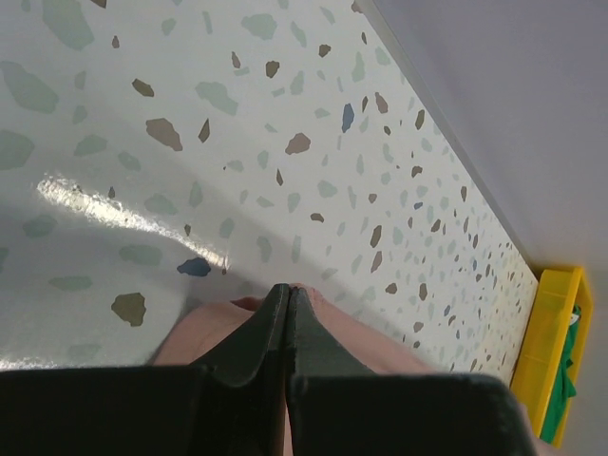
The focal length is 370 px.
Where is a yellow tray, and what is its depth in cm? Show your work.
Location: (562, 289)
Edges: (532, 423), (575, 268)
Size in pixels = sqrt((575 - 532)**2 + (423 - 268)**2) = 161 px
Physical size ~ 28.2 cm
Distance from the camera = focal length * physical size / size in pixels = 370 * 28.2 / 161 = 64.8 cm
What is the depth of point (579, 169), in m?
0.394
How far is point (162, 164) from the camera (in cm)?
18.5
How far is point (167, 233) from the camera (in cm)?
19.1
